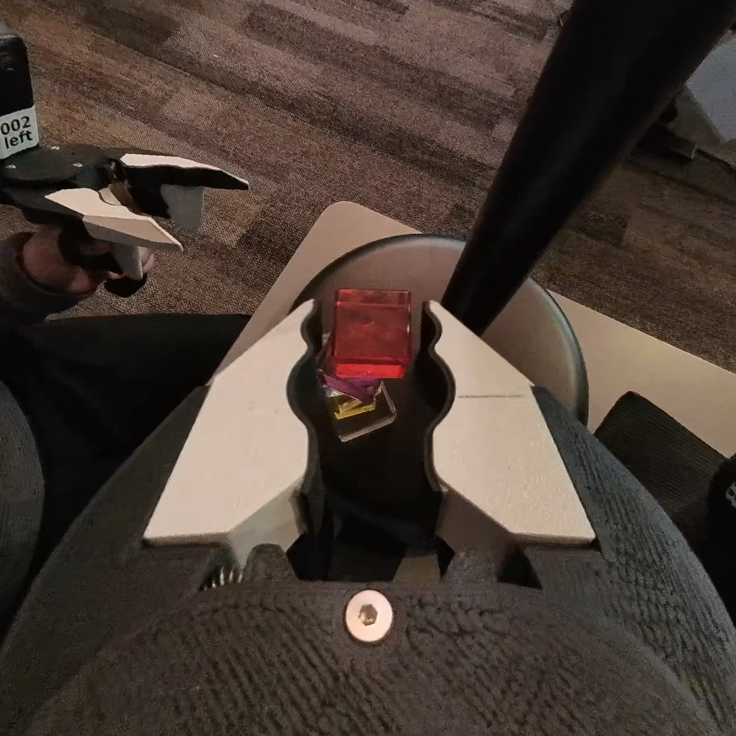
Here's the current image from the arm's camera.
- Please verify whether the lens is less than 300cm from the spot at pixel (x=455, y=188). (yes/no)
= Yes.
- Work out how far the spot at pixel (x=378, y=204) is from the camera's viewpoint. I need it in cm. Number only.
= 117.4
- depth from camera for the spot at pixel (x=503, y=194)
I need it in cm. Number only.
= 11.5
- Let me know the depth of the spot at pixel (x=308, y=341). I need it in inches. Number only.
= 4.4
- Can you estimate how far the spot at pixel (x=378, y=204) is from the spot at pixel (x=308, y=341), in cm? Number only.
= 117.2
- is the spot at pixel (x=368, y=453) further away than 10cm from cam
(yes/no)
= Yes.
